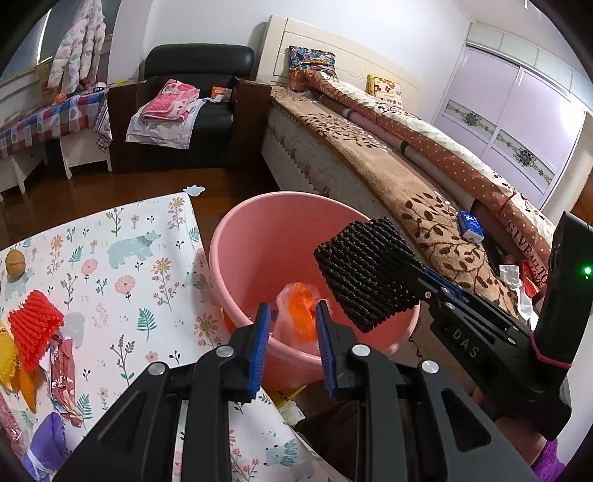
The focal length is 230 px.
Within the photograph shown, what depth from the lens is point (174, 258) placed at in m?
0.211

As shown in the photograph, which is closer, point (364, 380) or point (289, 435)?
point (364, 380)

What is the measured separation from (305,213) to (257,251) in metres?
0.081

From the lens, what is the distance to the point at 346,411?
0.838 feet

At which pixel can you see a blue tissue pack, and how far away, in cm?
[470,225], 38.2 cm

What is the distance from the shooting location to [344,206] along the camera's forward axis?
0.986 ft

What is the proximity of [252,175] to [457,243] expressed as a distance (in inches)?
45.37

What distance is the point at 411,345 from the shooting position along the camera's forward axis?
43.6cm

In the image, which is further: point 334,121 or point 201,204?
point 201,204

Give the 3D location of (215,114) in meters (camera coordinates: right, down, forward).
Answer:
(-0.423, -0.733, 1.016)

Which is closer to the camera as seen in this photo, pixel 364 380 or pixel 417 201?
pixel 364 380

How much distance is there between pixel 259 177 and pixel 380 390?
132.7cm

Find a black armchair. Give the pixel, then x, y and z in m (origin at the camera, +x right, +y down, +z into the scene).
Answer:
(216, 122), at (-0.413, -0.682, 1.021)

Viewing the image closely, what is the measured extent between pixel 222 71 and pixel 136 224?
1564 millimetres

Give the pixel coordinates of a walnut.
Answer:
[15,263]

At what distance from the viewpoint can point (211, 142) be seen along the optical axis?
3.569 ft

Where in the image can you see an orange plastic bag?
(300,308)

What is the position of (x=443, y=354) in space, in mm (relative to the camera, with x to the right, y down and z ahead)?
(296, 205, 351)

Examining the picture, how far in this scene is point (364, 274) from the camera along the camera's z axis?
19.1cm

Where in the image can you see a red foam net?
(33, 323)

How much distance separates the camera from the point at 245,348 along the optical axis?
0.256 feet

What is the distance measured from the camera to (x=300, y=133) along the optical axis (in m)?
0.837

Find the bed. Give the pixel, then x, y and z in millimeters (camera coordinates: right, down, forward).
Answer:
(389, 174), at (240, -194, 521)
